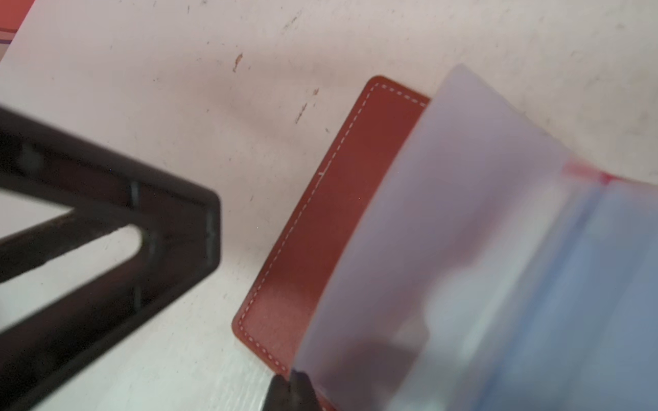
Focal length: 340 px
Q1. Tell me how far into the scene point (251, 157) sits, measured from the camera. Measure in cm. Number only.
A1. 15.9

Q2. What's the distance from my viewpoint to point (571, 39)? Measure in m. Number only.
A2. 0.125

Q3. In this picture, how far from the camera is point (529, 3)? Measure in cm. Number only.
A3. 13.4

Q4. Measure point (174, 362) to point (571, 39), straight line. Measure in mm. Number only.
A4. 187

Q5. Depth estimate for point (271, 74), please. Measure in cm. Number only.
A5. 17.0

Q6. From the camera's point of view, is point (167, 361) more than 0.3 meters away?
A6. no

